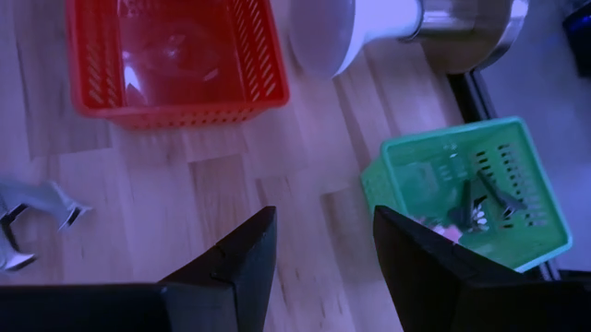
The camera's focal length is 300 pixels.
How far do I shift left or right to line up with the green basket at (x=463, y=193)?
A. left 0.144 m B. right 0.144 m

B. right 0.144 m

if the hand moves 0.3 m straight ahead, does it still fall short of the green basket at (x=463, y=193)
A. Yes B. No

B. No

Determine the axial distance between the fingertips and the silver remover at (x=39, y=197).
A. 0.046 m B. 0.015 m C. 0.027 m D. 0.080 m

A. 0.046 m

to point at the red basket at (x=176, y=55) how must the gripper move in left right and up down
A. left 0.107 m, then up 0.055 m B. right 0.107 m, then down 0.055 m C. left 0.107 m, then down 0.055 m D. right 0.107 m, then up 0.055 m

A. left 0.107 m, then up 0.055 m

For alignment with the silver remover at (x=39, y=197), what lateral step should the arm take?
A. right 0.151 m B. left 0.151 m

B. left 0.151 m

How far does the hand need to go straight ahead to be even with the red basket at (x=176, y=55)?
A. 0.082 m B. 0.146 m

B. 0.146 m

